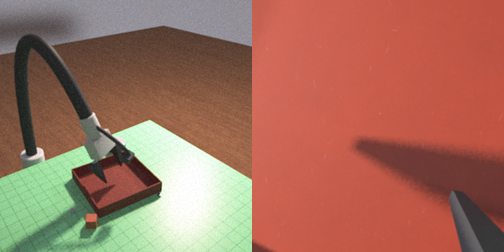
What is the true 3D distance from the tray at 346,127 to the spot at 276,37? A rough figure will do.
Approximately 55 mm

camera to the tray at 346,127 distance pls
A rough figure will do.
Approximately 144 mm

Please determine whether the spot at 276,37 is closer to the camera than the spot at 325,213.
Yes

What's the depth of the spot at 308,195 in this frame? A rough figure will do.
Approximately 158 mm

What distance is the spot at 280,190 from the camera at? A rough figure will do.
Approximately 157 mm

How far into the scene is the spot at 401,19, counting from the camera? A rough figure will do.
Approximately 129 mm

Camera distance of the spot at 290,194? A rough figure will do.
Approximately 158 mm

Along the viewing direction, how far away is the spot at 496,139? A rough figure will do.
Approximately 147 mm

